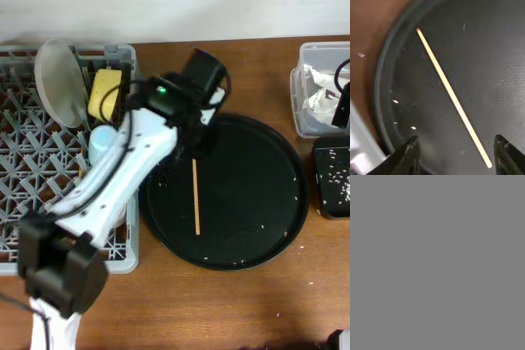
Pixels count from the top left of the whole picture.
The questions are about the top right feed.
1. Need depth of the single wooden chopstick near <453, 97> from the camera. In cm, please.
About 24.1 cm.
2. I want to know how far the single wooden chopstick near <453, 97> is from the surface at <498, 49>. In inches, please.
About 3.9 in.
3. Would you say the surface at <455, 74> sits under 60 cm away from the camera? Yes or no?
Yes.
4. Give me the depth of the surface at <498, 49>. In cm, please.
About 22.7 cm.
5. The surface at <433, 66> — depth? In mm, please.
About 237 mm.
